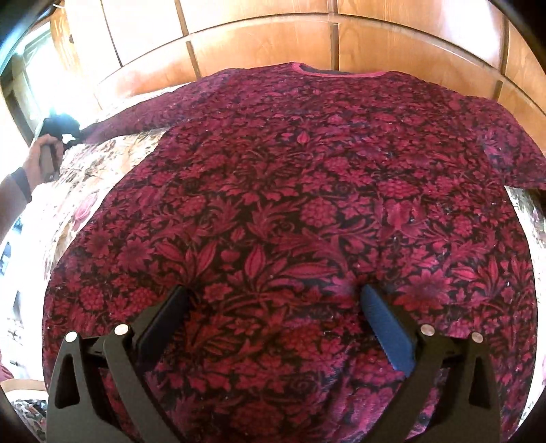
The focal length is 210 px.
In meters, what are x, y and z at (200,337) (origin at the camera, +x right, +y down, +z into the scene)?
(-0.034, 0.054, 0.089)

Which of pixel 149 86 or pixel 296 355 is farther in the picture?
pixel 149 86

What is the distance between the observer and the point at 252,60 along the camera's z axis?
397 mm

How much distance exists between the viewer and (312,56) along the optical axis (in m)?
0.343

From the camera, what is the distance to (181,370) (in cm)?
7.5

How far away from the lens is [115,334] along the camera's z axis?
0.053 metres

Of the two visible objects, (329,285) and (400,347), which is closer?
(400,347)

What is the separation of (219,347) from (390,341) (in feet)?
0.247

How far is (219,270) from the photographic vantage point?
10.9 cm

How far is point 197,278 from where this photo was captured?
108 millimetres

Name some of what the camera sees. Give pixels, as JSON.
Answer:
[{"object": "wooden wardrobe panels", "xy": [259, 37]}, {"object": "flowered bedspread", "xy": [99, 160]}, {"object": "whole dark red floral shirt", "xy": [290, 204]}]

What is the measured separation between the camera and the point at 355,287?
3.79 inches

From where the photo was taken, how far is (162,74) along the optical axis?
485 millimetres

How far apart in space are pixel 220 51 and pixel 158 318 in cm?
59.6

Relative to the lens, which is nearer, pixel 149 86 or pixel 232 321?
pixel 232 321

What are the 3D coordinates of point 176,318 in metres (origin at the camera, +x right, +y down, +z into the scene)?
(-0.045, 0.044, 0.086)

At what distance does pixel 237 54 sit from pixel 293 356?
1.936 ft

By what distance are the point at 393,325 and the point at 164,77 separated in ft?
2.592
